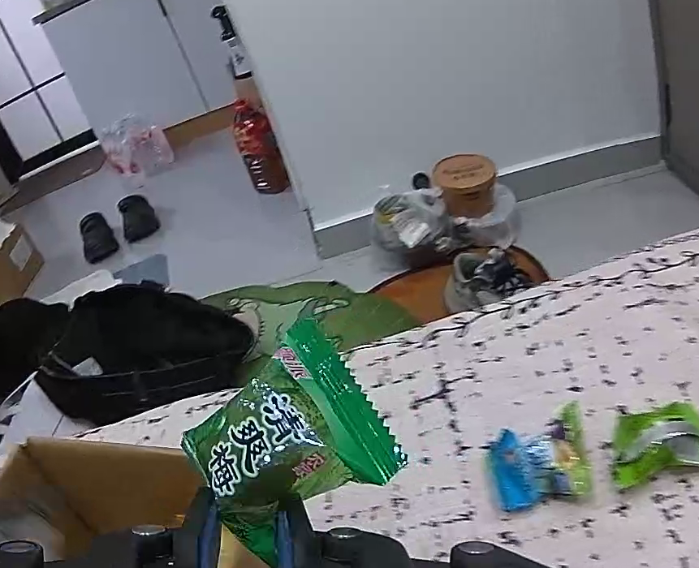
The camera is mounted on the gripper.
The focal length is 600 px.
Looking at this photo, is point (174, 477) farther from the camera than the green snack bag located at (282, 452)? yep
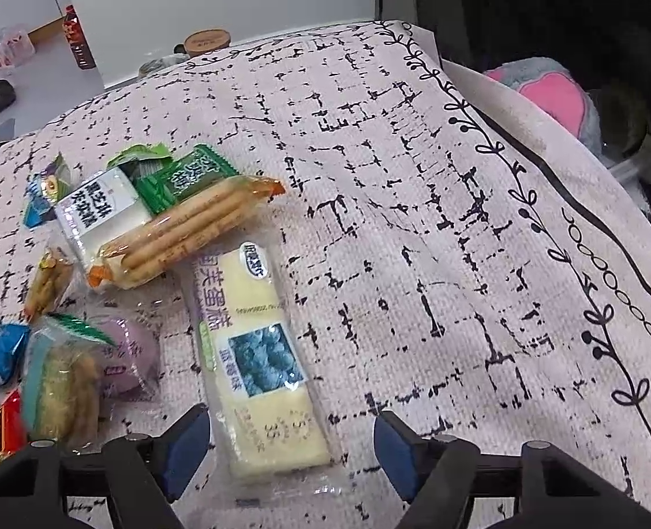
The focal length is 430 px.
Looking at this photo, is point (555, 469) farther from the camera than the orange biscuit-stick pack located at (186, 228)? nope
